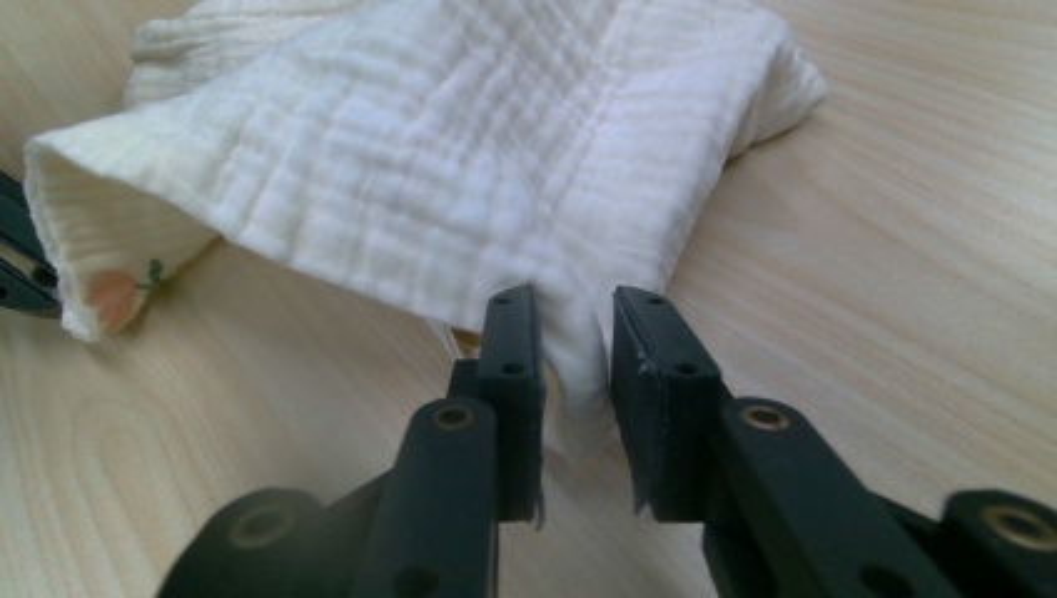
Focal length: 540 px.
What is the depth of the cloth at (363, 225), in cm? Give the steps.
True span ≈ 14.1 cm
Edges: (38, 225), (691, 225)
Apparent span = 691 − 38 = 653 px
Distance from the camera = focal length × true span / apparent span = 540 × 14.1 / 653 = 11.7 cm
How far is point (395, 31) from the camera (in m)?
0.115
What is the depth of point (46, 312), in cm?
14.4
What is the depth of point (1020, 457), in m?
0.110
